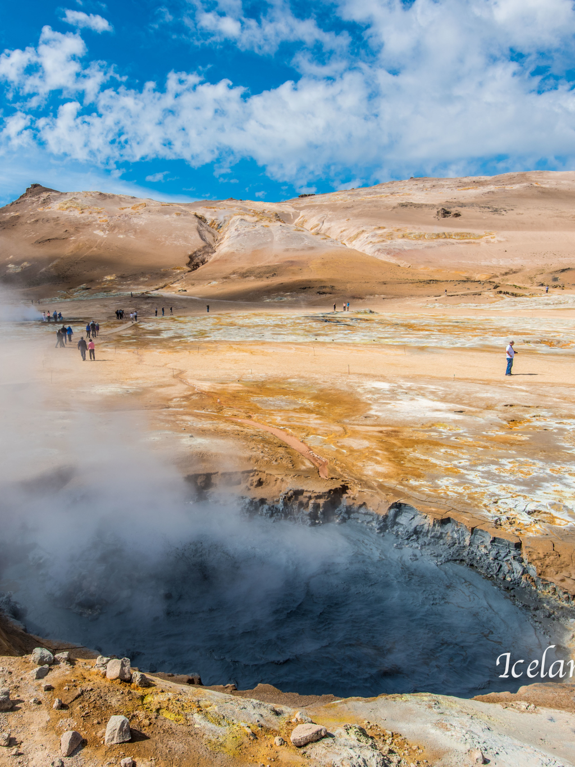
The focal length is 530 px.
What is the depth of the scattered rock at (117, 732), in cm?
302.1
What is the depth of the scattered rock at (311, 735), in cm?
327.3
